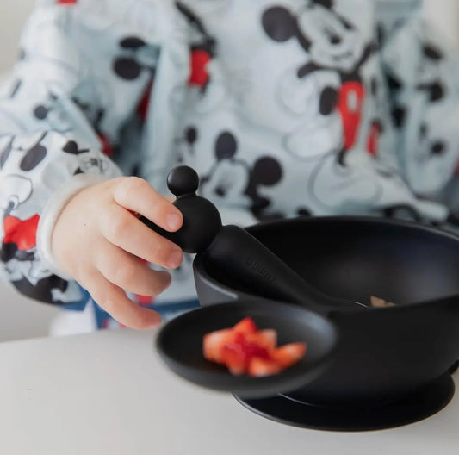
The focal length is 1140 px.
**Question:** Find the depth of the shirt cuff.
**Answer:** 630 millimeters.

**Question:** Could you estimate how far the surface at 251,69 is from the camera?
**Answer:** 756 millimeters.

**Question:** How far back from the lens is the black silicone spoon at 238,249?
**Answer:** 541 millimeters.

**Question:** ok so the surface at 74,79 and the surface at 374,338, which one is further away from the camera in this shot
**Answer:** The surface at 74,79.

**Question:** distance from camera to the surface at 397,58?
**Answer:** 817 millimeters.

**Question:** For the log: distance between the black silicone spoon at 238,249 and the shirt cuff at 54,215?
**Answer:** 136 millimeters.

